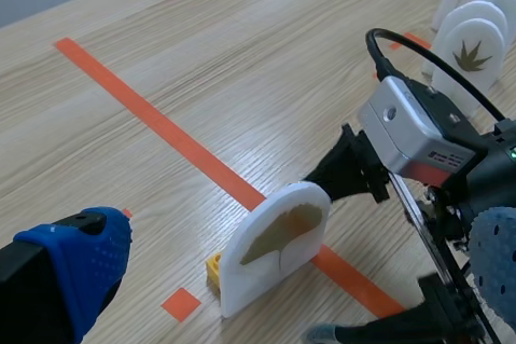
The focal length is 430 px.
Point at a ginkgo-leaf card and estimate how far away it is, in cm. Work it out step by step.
Position in the image: (279, 237)
Endpoints: (220, 280), (328, 198)
Span in the image = √((328 - 220)² + (280 - 198)²) = 136 px
Real span ≈ 8.6 cm
Depth = focal length · real span / span in the image = 430 · 8.6 / 136 = 27.2 cm
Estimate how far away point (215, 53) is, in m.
0.47
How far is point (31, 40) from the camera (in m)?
0.46
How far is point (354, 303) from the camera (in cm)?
31.2
